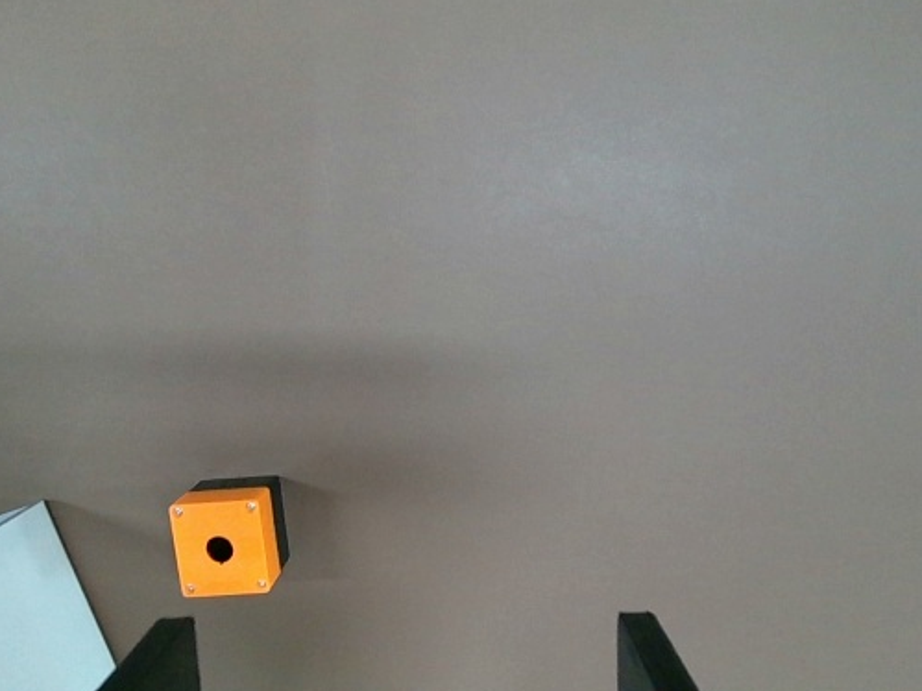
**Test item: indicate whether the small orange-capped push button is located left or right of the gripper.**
left

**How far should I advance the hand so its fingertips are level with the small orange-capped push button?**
15.0 in

